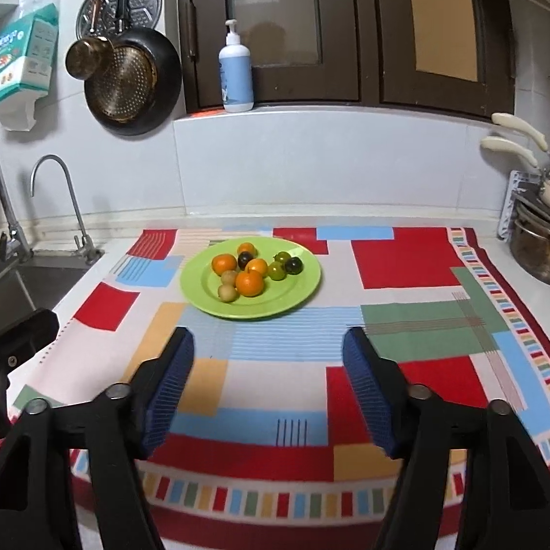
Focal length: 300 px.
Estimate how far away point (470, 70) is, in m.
0.466
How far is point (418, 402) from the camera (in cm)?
6.9
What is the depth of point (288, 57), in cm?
52.3
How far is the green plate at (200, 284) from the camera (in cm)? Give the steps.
True size ≈ 21.7 cm
Edges: (180, 282), (320, 273)
Apparent size = √((320 - 180)² + (282 - 273)²) = 140 px
Distance from the camera = focal length · true size / apparent size = 300 · 21.7 / 140 = 46.5 cm
